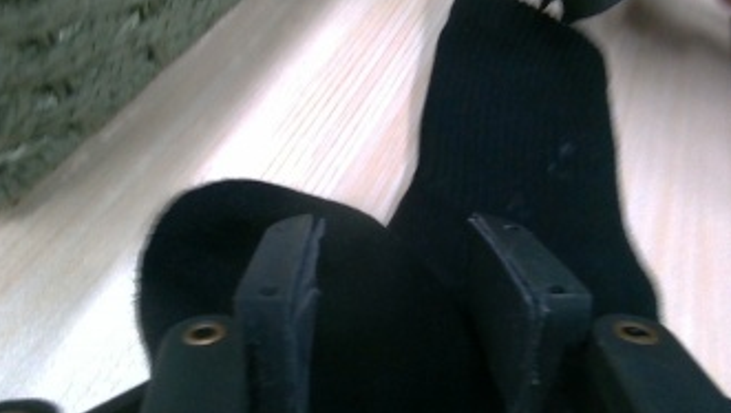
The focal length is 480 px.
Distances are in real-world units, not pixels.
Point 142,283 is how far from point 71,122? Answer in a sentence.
As the crow flies, point 71,122 to point 142,283 is 44 mm.
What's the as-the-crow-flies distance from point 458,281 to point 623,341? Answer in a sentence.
The Euclidean distance from point 458,281 to point 623,341 measures 47 mm.
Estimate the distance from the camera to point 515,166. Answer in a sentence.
Point 515,166 lies at roughly 156 mm from the camera.
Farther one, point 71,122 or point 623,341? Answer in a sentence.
Checking point 71,122 against point 623,341, the farther from the camera turns out to be point 71,122.
